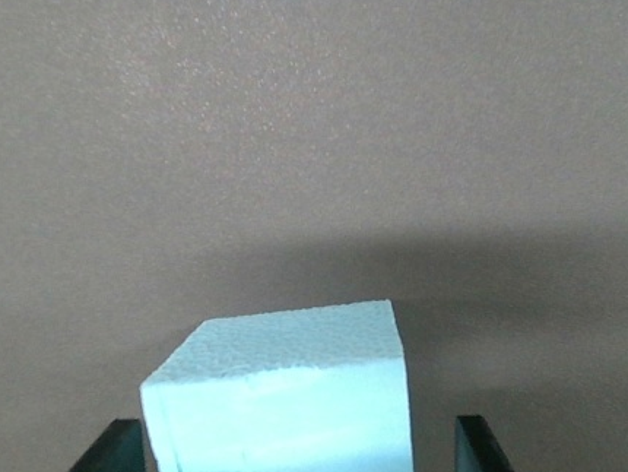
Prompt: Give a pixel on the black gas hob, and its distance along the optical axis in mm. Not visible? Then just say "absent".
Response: absent

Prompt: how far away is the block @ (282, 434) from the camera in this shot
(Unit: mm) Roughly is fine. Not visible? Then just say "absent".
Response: 116

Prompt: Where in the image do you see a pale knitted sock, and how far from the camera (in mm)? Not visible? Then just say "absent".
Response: absent

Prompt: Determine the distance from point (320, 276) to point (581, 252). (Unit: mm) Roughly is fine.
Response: 81

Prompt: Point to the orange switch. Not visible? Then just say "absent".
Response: absent

